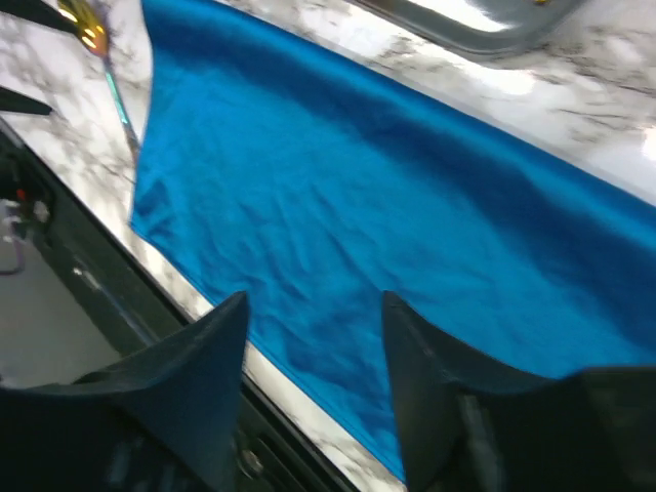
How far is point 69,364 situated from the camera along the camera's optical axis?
598 mm

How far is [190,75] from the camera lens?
33.5 cm

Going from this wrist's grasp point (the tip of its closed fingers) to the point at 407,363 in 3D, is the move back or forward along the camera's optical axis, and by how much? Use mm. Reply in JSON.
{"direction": "back", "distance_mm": 48}

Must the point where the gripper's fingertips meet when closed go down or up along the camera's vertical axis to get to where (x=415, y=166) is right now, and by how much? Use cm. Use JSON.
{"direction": "up", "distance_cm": 6.9}

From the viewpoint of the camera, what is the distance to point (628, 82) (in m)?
0.181

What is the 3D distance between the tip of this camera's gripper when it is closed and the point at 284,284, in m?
0.175

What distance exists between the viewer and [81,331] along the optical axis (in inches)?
21.65

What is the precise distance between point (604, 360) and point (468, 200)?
108 mm

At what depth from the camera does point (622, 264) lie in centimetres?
18.9

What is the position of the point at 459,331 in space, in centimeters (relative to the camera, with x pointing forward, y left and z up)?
(24.6, -7.9, -5.1)

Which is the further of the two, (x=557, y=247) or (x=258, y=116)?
(x=258, y=116)

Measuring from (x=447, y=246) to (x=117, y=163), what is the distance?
1.192 ft

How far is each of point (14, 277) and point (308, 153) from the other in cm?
62.1

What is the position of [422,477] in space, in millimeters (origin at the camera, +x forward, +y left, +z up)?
(87, -20, -50)

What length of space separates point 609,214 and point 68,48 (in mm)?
533

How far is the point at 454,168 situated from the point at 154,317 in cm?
36.4

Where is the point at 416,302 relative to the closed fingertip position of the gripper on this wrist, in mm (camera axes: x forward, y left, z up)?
(110, -61, -16)

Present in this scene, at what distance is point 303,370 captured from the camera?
32.5 centimetres

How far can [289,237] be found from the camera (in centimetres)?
30.9

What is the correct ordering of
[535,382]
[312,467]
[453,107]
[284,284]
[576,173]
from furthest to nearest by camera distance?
1. [312,467]
2. [284,284]
3. [453,107]
4. [576,173]
5. [535,382]

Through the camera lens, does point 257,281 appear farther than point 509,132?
Yes

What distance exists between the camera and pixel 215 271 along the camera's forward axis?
0.365 m

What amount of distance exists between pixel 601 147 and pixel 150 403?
8.52 inches

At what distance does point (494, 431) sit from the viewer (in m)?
0.051

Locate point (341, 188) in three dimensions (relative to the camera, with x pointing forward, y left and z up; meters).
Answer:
(0.274, -0.007, 0.041)

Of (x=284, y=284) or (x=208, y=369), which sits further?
(x=284, y=284)

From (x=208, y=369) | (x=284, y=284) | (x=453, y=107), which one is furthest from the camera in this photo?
(x=284, y=284)
